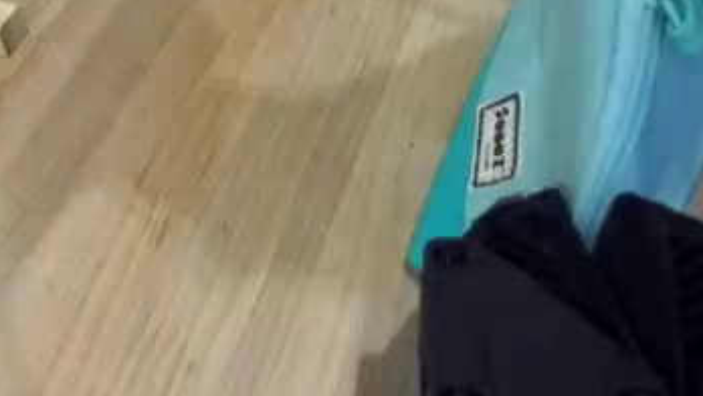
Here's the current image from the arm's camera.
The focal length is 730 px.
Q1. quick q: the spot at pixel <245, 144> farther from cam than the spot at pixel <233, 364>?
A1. yes

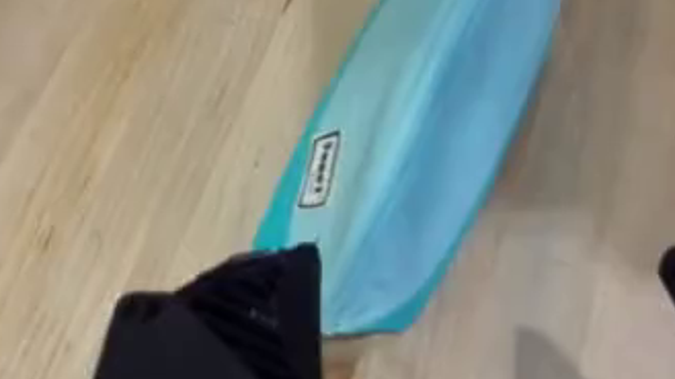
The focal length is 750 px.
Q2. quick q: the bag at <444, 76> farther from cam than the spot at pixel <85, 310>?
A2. no

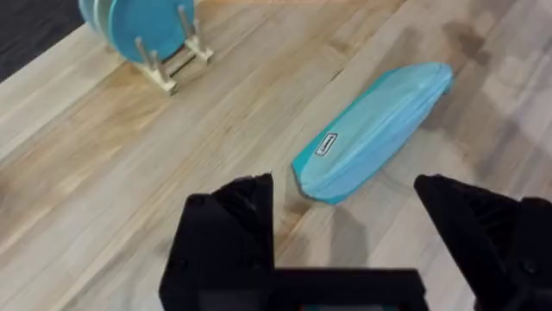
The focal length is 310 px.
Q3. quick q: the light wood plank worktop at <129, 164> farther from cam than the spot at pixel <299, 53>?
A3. no

